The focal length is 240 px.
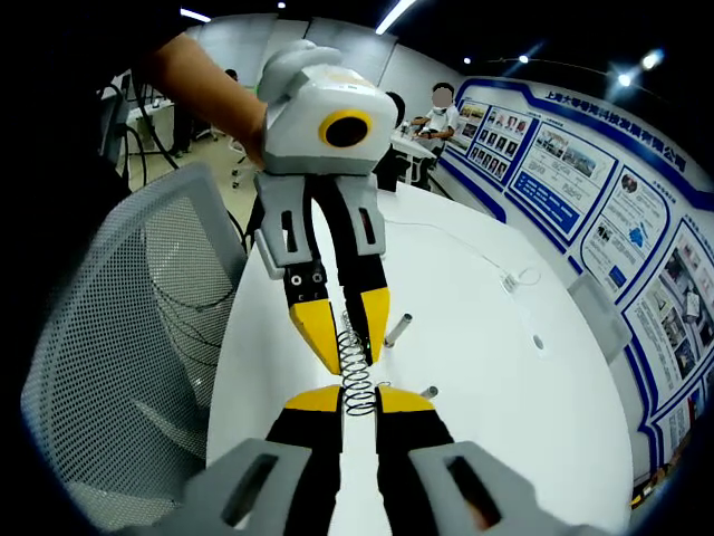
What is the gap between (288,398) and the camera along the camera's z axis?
210mm

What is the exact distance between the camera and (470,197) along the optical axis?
321.2cm

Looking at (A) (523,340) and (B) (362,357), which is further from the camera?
(A) (523,340)

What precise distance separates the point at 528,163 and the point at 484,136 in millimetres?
1100

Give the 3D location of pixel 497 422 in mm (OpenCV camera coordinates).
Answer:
(195, 210, 247)

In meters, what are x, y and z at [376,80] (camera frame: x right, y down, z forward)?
(0.290, -3.694, 3.301)

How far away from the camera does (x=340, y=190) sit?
5.75 inches

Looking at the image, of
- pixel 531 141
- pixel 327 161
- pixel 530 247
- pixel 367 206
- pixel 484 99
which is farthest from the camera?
pixel 484 99

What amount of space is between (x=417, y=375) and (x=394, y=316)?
97 millimetres

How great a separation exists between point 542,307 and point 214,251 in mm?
798

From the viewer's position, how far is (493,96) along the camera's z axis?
244.9 centimetres

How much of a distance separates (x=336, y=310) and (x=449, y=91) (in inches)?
111.52

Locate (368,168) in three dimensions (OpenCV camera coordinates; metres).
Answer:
(0.005, -0.073, 0.146)

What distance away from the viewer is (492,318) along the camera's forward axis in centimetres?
41.5

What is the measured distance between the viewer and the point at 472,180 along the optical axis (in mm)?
3142

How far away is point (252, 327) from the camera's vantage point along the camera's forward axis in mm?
253

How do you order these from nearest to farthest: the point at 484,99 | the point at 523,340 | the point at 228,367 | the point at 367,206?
the point at 367,206
the point at 228,367
the point at 523,340
the point at 484,99

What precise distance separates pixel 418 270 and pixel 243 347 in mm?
337

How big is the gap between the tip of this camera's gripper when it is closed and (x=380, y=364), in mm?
158

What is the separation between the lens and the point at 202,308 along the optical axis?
0.258 m

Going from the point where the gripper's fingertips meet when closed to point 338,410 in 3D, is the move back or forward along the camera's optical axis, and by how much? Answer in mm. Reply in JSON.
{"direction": "back", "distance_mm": 47}

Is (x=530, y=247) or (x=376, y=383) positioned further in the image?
(x=530, y=247)

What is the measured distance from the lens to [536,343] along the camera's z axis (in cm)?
40.5

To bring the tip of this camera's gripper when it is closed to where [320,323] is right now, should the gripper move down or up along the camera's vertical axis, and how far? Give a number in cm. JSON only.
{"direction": "up", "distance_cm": 3.5}

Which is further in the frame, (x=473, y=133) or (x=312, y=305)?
(x=473, y=133)

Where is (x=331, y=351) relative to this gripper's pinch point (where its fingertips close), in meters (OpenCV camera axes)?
(-0.021, -0.019, 0.005)

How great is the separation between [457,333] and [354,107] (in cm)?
35.7
